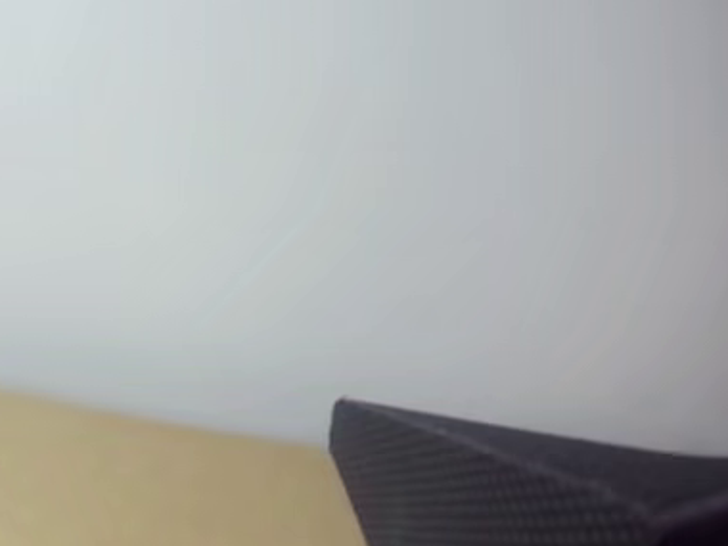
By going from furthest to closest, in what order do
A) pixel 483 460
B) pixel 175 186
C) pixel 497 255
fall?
pixel 497 255, pixel 175 186, pixel 483 460

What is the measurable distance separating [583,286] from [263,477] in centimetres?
48.3

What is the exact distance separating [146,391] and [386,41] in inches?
17.62

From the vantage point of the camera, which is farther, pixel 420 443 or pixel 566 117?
pixel 566 117

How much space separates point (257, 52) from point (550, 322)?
0.463m

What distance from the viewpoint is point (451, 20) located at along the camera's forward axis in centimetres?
69.0

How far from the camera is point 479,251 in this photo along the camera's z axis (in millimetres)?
744

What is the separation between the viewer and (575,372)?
2.689ft

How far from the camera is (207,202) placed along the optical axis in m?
0.644

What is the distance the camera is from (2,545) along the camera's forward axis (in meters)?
0.303

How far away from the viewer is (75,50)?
58.0 centimetres

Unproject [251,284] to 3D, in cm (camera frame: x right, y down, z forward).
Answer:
(-11.5, 1.2, 67.2)

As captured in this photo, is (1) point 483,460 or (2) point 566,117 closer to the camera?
(1) point 483,460

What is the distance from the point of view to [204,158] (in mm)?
636

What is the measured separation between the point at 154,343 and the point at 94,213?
148 mm

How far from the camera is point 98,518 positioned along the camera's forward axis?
37.0cm

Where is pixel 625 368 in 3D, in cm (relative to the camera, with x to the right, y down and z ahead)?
(36.5, 12.6, 84.8)

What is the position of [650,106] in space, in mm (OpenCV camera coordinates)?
(389, -202, 792)

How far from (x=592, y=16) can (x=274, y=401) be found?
59.2 cm

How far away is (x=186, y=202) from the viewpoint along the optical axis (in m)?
0.638

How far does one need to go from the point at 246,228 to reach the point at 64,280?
0.193 metres

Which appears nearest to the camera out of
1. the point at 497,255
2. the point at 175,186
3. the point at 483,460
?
the point at 483,460
